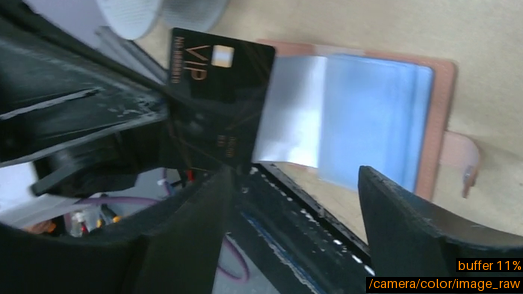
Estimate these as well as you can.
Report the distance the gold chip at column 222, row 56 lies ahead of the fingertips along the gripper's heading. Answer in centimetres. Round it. 6 cm
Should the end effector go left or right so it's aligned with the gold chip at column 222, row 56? left
